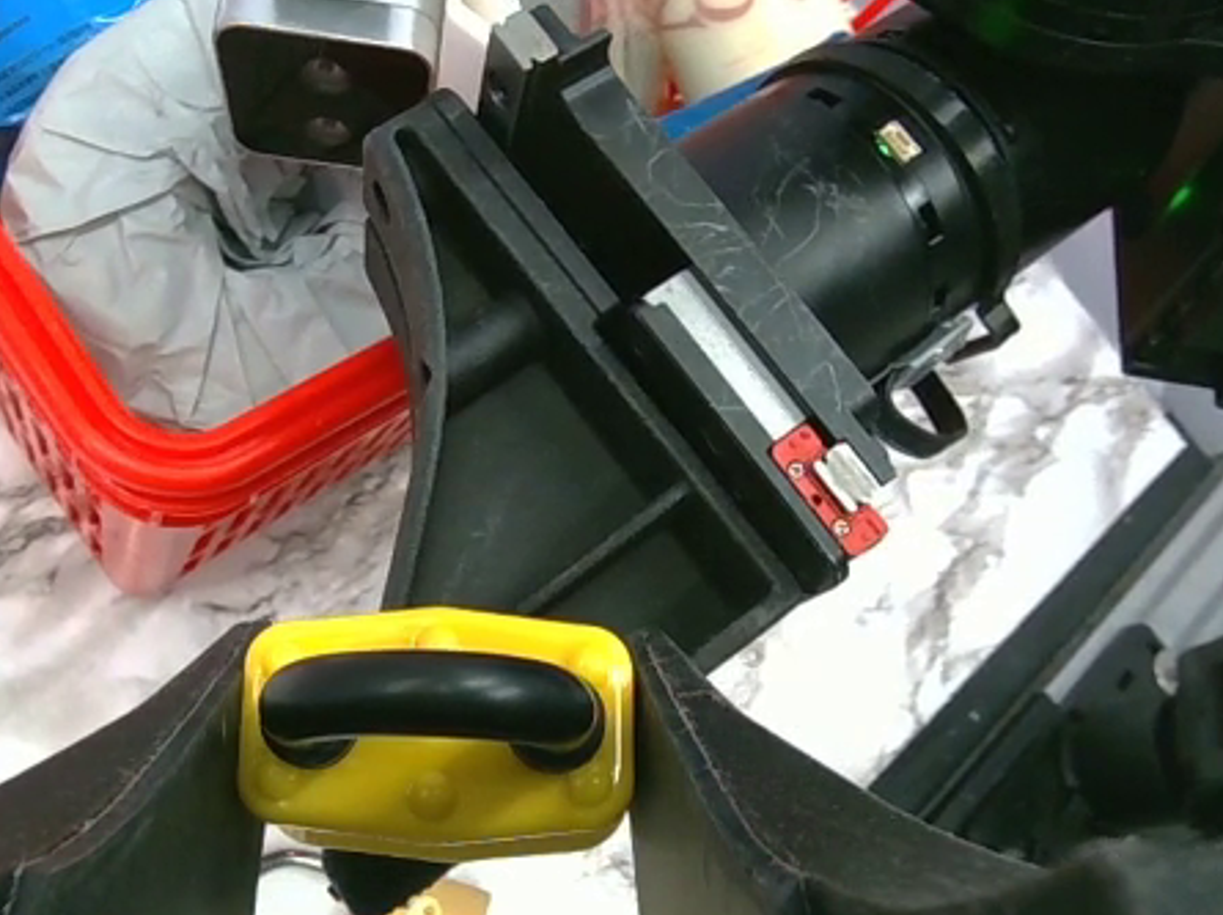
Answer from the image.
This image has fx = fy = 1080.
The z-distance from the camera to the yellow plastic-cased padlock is 0.112 meters.
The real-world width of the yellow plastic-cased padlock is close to 0.028 meters.
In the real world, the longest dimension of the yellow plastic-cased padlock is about 0.043 meters.
